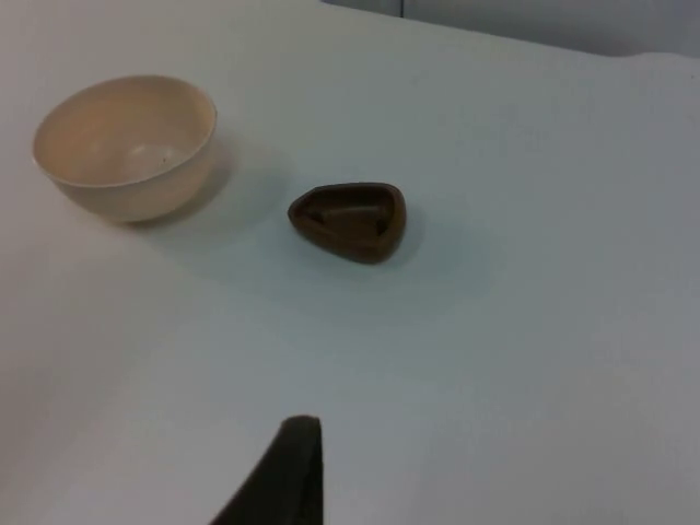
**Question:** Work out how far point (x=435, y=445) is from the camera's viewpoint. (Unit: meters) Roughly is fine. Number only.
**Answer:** 0.41

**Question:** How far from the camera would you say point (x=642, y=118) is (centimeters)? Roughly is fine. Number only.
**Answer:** 62

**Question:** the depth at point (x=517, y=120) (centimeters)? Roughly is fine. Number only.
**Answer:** 63

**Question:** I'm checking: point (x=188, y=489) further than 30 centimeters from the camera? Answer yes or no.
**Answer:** Yes.

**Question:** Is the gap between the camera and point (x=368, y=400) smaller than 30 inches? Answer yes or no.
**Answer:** Yes.

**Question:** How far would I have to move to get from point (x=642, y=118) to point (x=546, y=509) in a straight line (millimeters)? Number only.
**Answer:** 397

